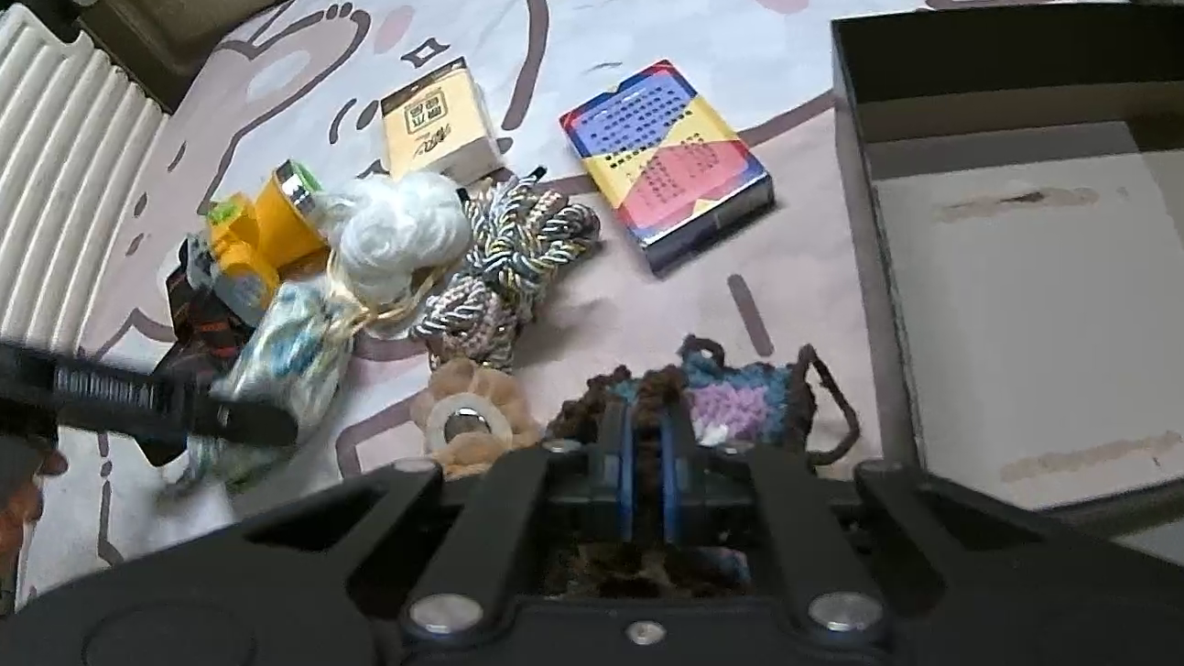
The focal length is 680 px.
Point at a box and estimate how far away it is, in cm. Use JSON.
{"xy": [665, 161], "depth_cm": 28.0}
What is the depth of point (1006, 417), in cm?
20.5
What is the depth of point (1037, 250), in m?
0.234
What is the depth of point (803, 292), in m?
0.251
